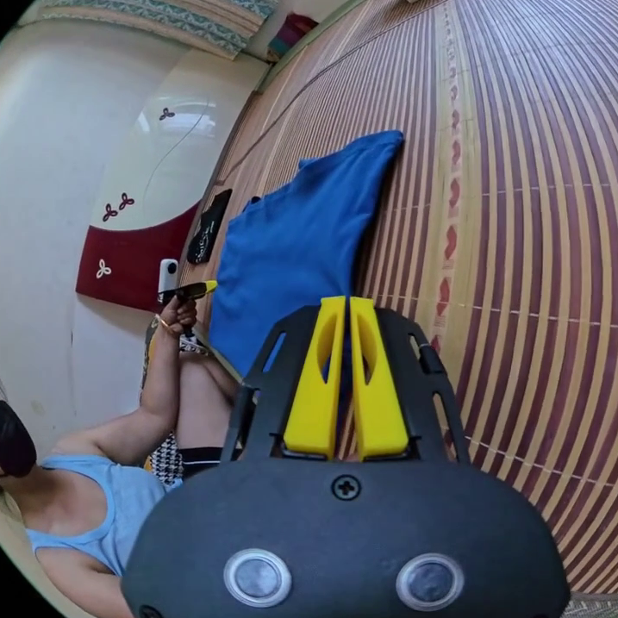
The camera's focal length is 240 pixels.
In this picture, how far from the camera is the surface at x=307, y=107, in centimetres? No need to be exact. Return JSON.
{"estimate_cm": 55}
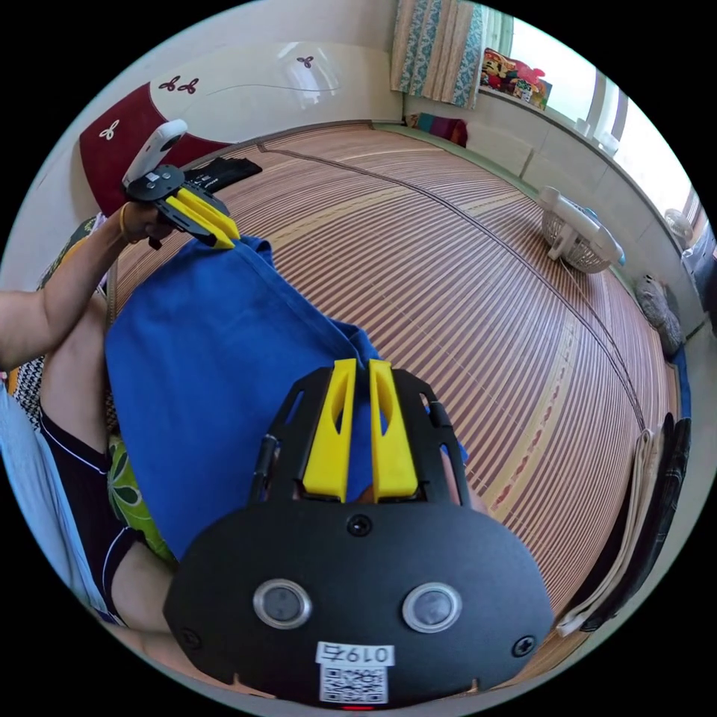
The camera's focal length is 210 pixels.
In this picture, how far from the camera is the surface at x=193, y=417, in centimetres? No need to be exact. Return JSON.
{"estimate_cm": 24}
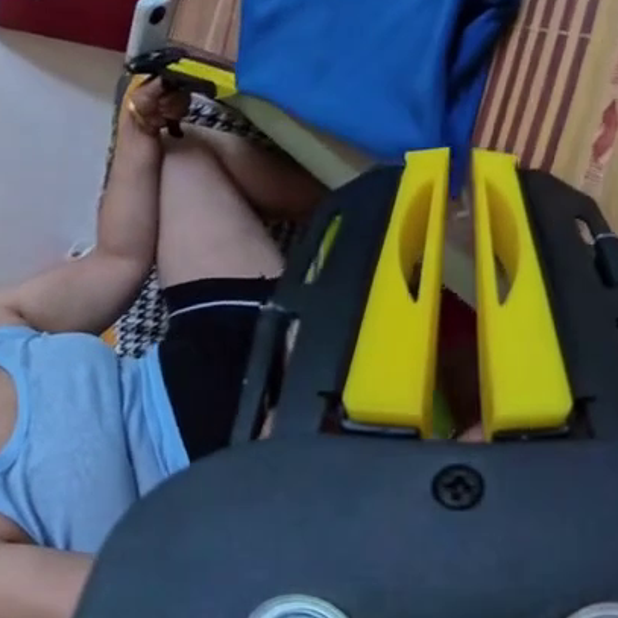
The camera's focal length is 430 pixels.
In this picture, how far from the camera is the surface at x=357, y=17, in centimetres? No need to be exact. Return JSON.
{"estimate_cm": 35}
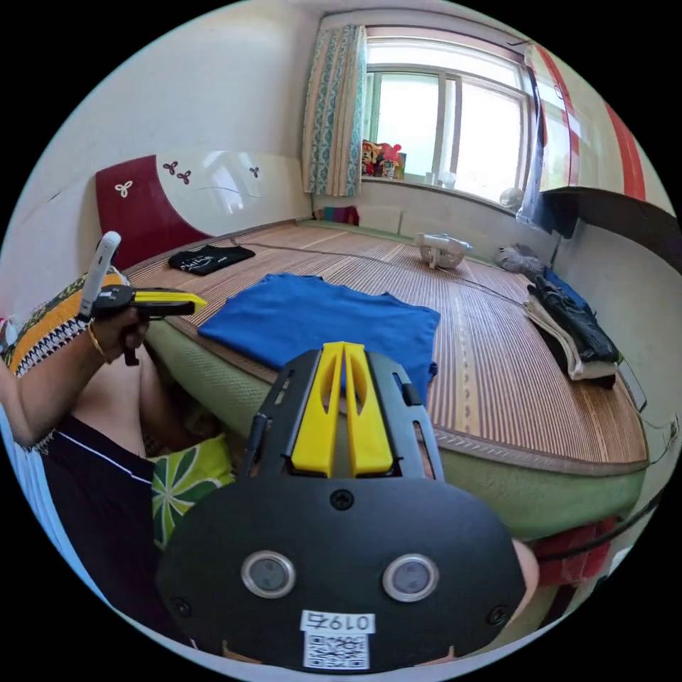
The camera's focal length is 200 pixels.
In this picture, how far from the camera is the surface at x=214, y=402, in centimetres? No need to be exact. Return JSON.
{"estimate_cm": 45}
